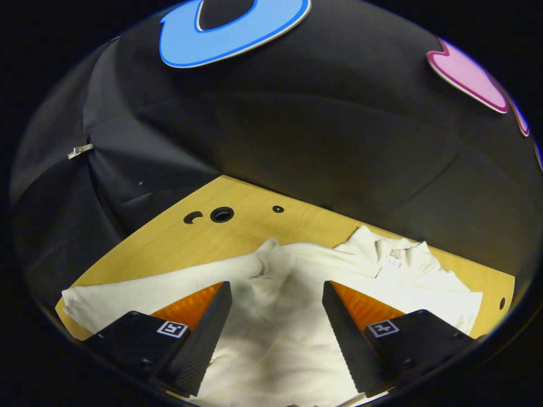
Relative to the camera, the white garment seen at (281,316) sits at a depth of 8 inches.
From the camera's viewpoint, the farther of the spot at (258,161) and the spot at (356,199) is the spot at (258,161).
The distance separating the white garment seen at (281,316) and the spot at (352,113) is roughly 12 inches.
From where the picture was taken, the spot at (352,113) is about 7 inches away.
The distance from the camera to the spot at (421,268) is 9 inches.
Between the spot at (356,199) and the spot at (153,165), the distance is 21 inches.
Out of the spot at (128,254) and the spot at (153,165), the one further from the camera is the spot at (153,165).
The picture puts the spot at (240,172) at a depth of 17 inches.
